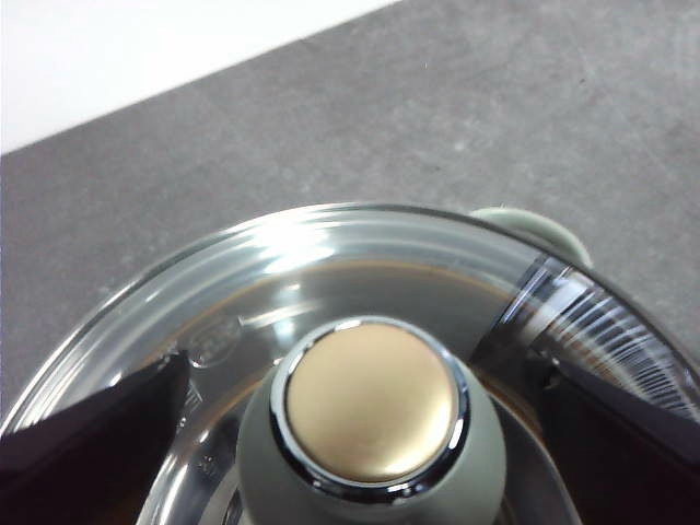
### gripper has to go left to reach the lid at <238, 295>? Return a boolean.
True

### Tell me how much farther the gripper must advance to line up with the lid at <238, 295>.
7.6 cm

